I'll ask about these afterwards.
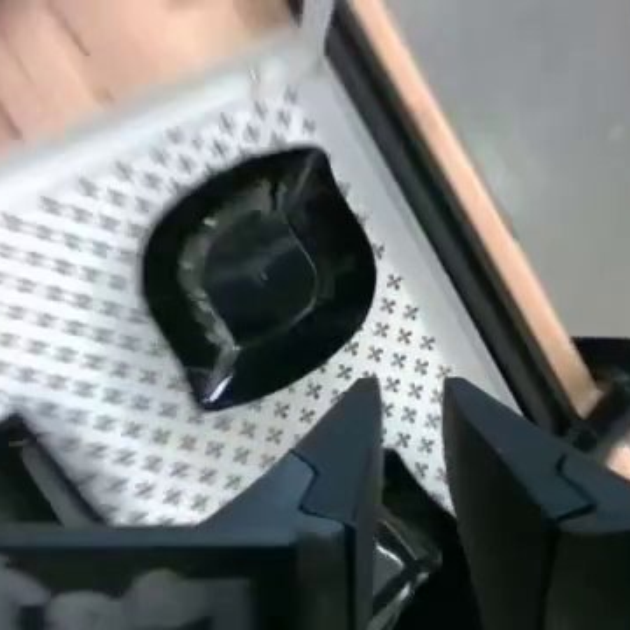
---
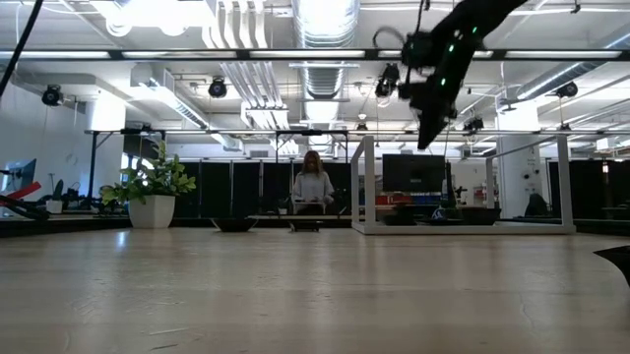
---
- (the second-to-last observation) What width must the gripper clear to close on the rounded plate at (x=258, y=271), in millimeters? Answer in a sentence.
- The rounded plate at (x=258, y=271) has a width of 88 mm.
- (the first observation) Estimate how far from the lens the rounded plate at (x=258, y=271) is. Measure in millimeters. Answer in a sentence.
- The rounded plate at (x=258, y=271) lies at roughly 224 mm from the camera.
